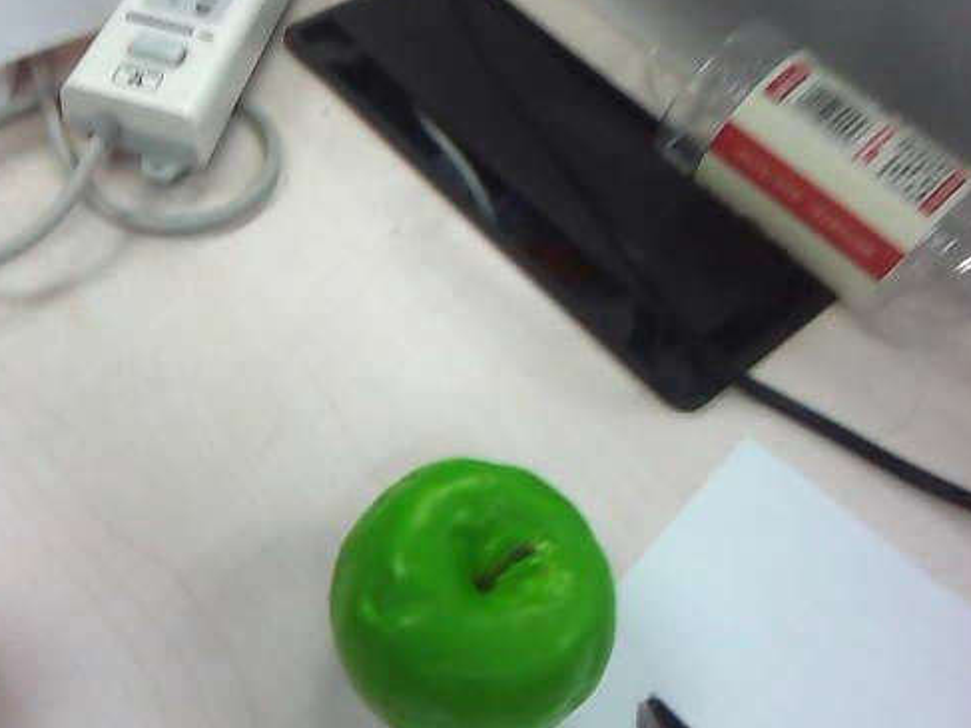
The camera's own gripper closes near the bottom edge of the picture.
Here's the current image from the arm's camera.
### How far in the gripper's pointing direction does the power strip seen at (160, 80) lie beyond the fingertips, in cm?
30.5 cm

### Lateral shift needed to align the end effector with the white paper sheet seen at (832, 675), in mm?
right 158 mm

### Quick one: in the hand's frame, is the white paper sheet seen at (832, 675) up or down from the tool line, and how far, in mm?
down 163 mm

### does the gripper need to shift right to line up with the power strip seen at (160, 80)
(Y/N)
N

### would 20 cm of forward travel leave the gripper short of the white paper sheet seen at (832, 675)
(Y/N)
N

